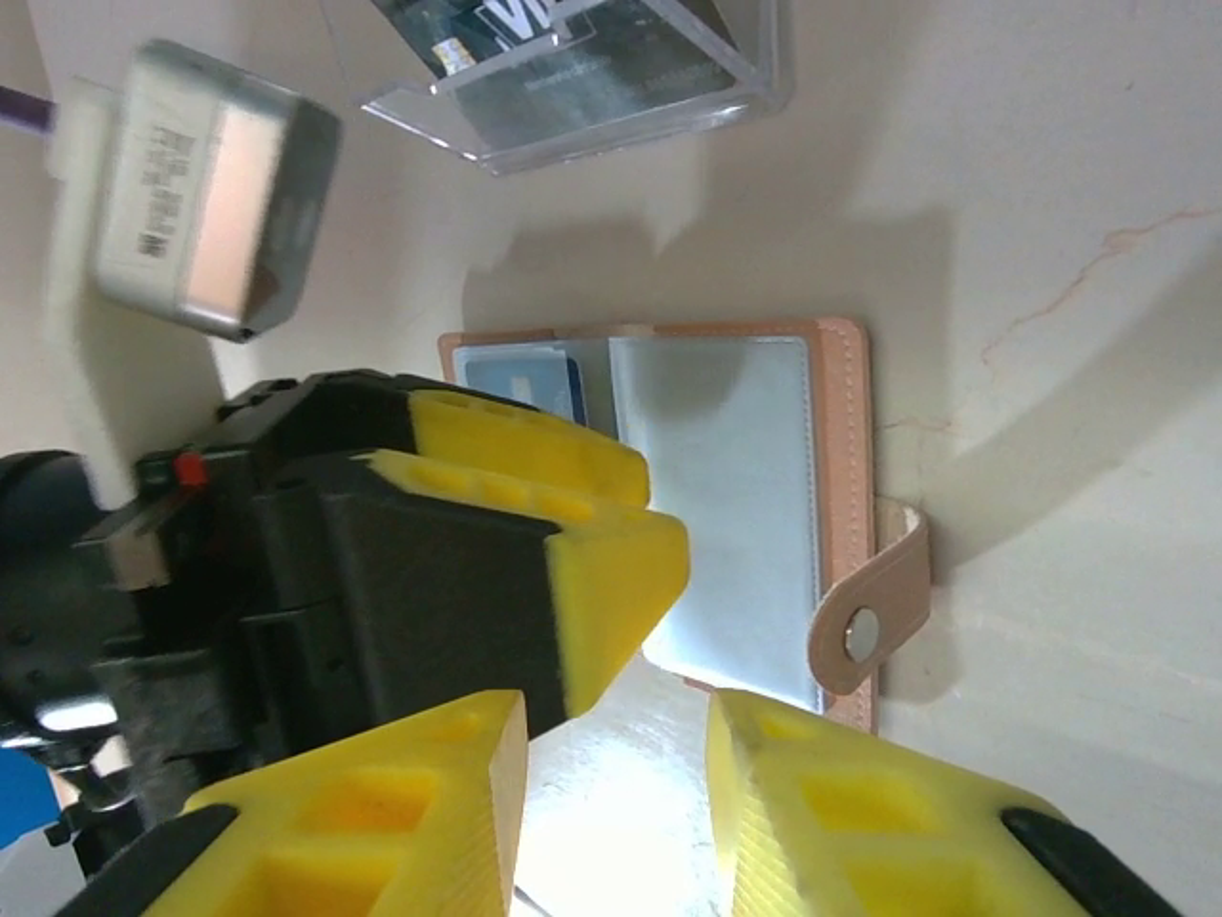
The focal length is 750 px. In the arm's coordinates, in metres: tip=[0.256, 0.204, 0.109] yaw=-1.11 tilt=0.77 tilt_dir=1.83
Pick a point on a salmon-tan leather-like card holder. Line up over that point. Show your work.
Salmon-tan leather-like card holder: pixel (745, 415)
Spot straight below the gripper: (887, 542)
Error right in the image ≈ -0.043 m
Error up in the image ≈ 0.014 m
Image right, in the arm's axes = (cos(yaw), sin(yaw)) = (cos(-1.11), sin(-1.11)) = (0.445, -0.896)
Image up, in the arm's axes = (-sin(yaw), cos(yaw)) = (0.896, 0.445)
Move = error right × image right + error up × image up = -0.043 × (0.445, -0.896) + 0.014 × (0.896, 0.445) = (-0.007, 0.045) m
Goal = tip + move = (0.256, 0.204) + (-0.007, 0.045) = (0.249, 0.249) m
Length of the move = √((-0.007)² + 0.045²) = 0.046 m
Already lined up (within 0.02 m)? 0.046 ≥ 0.02, so no
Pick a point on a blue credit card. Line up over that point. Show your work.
Blue credit card: pixel (541, 381)
Spot straight below the gripper: (887, 542)
Error right in the image ≈ -0.111 m
Error up in the image ≈ 0.013 m
Image right, in the arm's axes = (cos(yaw), sin(yaw)) = (cos(-1.11), sin(-1.11)) = (0.445, -0.896)
Image up, in the arm's axes = (-sin(yaw), cos(yaw)) = (0.896, 0.445)
Move = error right × image right + error up × image up = -0.111 × (0.445, -0.896) + 0.013 × (0.896, 0.445) = (-0.038, 0.105) m
Goal = tip + move = (0.256, 0.204) + (-0.038, 0.105) = (0.218, 0.309) m
Length of the move = √((-0.038)² + 0.105²) = 0.112 m
Already lined up (within 0.02 m)? 0.112 ≥ 0.02, so no
